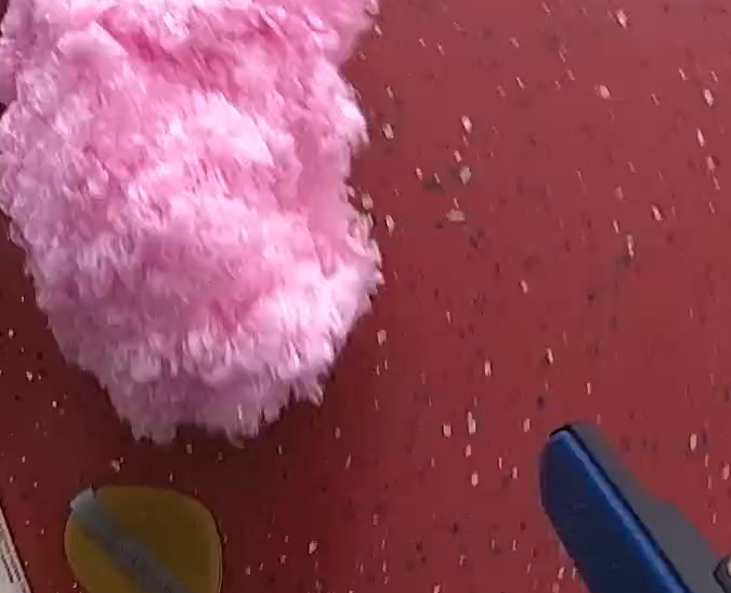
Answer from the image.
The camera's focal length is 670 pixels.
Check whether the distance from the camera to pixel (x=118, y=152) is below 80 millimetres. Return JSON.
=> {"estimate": false}
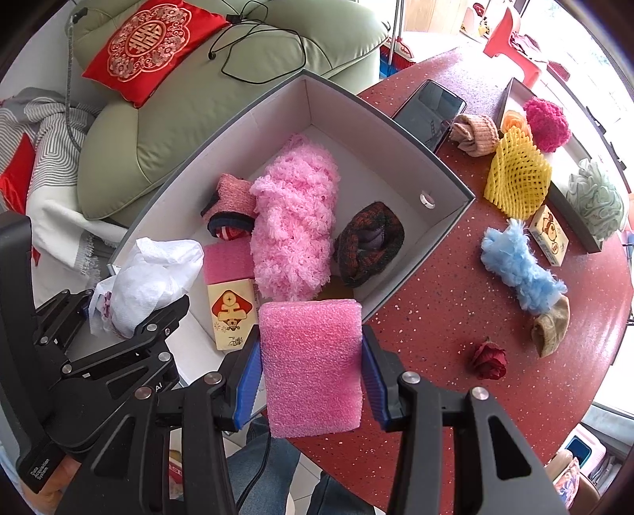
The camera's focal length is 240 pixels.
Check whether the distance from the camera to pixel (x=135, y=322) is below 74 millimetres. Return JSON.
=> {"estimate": false}
